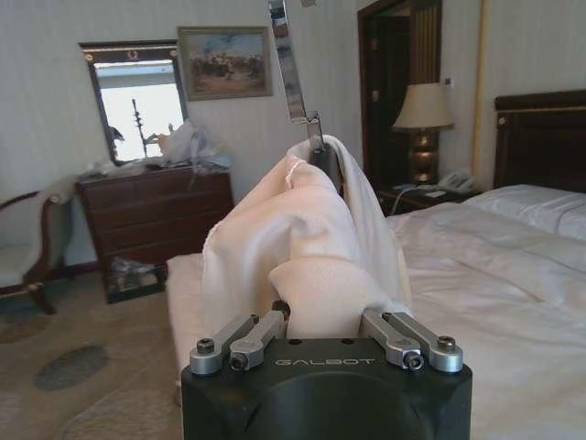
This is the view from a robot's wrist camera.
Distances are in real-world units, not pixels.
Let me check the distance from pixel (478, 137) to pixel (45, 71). 3.28 m
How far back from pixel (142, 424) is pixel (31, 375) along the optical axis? 0.39 m
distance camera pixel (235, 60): 3.25 m
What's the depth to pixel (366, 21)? 3.47 m
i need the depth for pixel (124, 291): 2.69 m
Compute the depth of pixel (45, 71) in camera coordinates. 2.78 m
